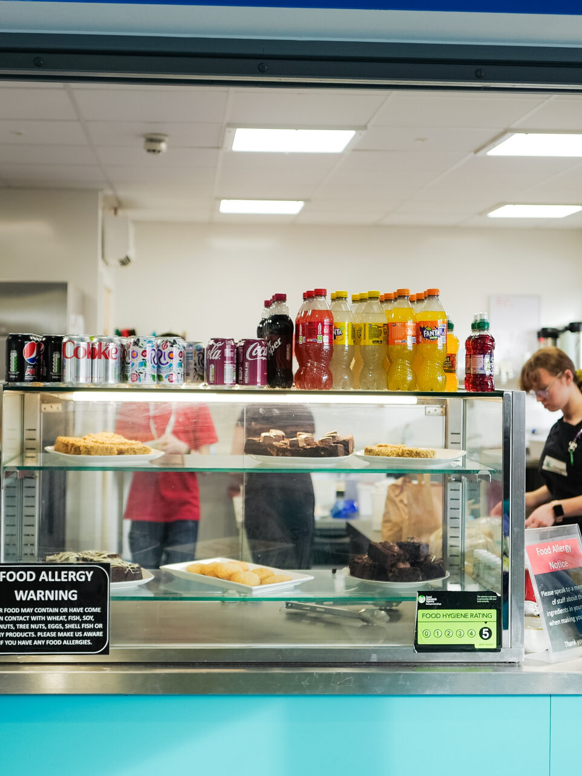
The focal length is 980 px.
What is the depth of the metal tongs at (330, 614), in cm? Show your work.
Opposite edges: (285, 609), (390, 618)
Real size ≈ 25.2 cm
Size in pixels = √((390 - 285)² + (618 - 609)²) = 105 px
Distance = focal length · real size / size in pixels = 980 · 25.2 / 105 = 235.2 cm
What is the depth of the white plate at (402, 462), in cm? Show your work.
Opposite edges: (353, 454), (463, 459)
Real size ≈ 26.4 cm
Size in pixels = √((463 - 353)² + (459 - 454)²) = 110 px
Distance = focal length · real size / size in pixels = 980 · 26.4 / 110 = 235.2 cm
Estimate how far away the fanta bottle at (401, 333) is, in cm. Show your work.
Opposite edges: (399, 289), (401, 390)
Real size ≈ 24.0 cm
Size in pixels = √((401 - 399)² + (390 - 289)²) = 101 px
Distance = focal length · real size / size in pixels = 980 · 24.0 / 101 = 232.9 cm
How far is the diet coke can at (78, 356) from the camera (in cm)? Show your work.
Opposite edges: (77, 335), (76, 384)
Real size ≈ 11.2 cm
Size in pixels = √((77 - 76)² + (384 - 335)²) = 49 px
Distance = focal length · real size / size in pixels = 980 · 11.2 / 49 = 224.0 cm
